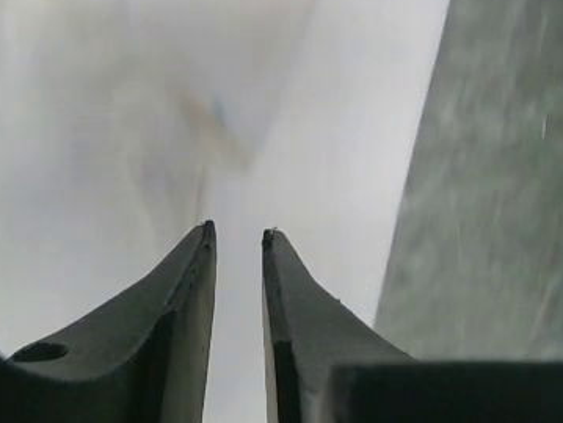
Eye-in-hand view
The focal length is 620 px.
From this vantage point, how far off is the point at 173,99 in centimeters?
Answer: Approximately 24.5cm
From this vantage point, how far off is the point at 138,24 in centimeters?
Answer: Approximately 22.9cm
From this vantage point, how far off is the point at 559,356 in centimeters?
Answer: Approximately 46.6cm
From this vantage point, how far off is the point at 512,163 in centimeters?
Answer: Approximately 37.3cm
